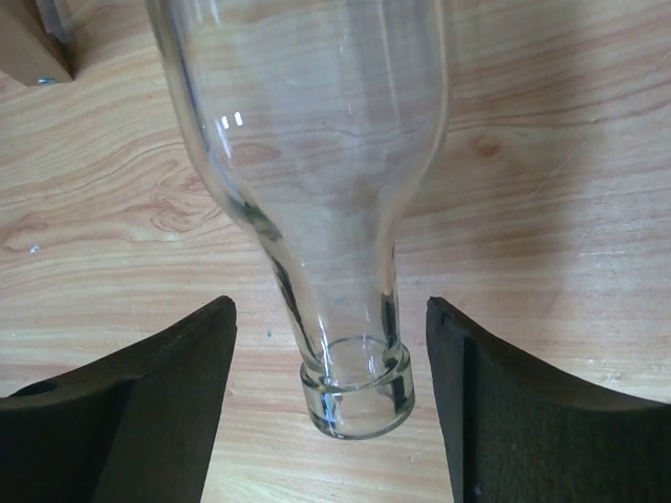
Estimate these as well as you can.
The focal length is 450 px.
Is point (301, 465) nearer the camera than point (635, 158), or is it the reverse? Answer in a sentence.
The nearer one is point (635, 158).
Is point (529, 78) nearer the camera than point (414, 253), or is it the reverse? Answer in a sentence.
The nearer one is point (529, 78).
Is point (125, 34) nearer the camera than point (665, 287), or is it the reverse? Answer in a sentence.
The nearer one is point (665, 287).
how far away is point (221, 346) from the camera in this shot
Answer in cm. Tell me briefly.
Maybe 13.1 cm.
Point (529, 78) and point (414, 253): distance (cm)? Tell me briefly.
Approximately 7.3 cm.
